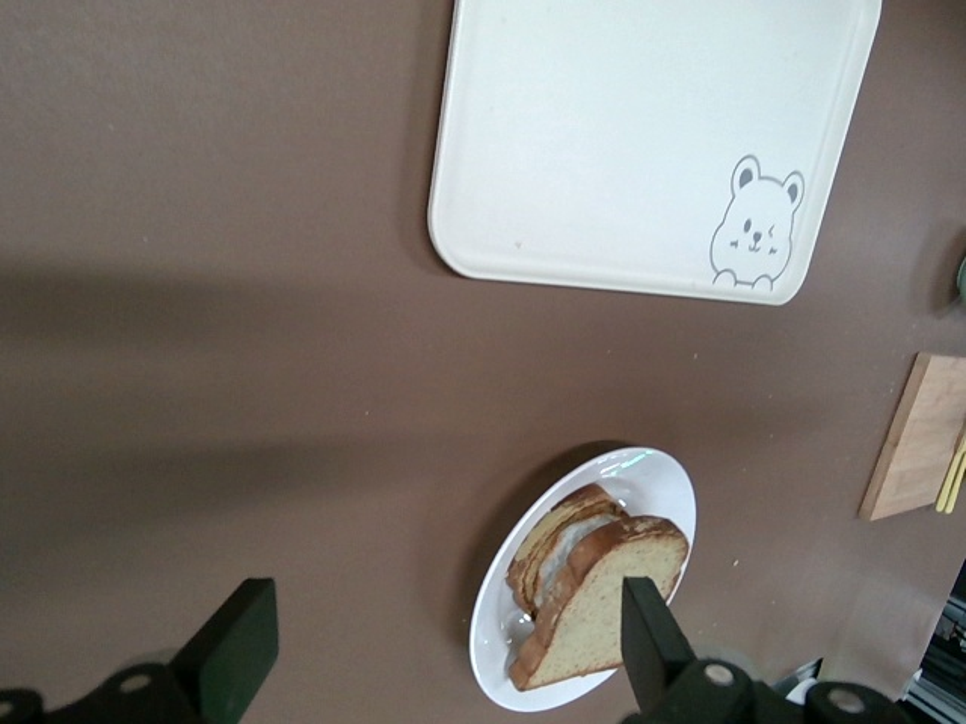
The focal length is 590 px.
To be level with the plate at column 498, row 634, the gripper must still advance 24.5 cm.
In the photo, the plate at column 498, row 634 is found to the right of the gripper.
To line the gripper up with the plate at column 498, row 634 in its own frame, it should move 1.8 cm to the right and 15.2 cm down.
